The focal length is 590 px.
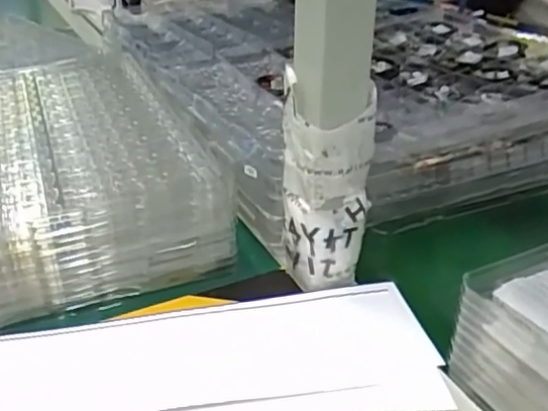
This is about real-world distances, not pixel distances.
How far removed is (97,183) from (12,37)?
798 mm

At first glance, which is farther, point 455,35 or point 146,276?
point 455,35

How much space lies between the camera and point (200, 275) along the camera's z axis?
1.514ft

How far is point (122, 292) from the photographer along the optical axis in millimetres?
447

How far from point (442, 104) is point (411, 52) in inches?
6.73

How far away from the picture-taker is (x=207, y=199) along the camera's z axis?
1.459 feet

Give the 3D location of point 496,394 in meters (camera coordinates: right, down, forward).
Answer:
(0.131, 0.113, 0.378)

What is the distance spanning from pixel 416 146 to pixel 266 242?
0.513 feet

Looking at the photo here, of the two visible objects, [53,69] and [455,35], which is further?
[455,35]

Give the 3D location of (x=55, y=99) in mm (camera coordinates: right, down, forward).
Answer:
(-240, -116, 625)

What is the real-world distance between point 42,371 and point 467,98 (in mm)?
469

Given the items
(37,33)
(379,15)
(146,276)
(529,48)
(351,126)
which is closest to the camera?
(351,126)

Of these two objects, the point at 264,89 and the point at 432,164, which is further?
the point at 264,89

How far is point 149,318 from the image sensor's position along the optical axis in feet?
1.425

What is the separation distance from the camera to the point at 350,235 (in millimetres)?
446

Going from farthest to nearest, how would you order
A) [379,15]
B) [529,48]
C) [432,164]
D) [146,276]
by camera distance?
[379,15], [529,48], [432,164], [146,276]

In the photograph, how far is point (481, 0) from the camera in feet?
4.379

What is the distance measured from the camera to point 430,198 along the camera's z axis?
54.5 cm

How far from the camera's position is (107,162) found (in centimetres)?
48.5

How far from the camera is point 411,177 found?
0.530 meters

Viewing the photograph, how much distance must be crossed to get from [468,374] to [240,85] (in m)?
0.401

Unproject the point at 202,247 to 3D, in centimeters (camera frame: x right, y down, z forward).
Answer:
(-5.5, 3.2, 45.2)

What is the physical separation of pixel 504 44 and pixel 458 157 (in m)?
0.254
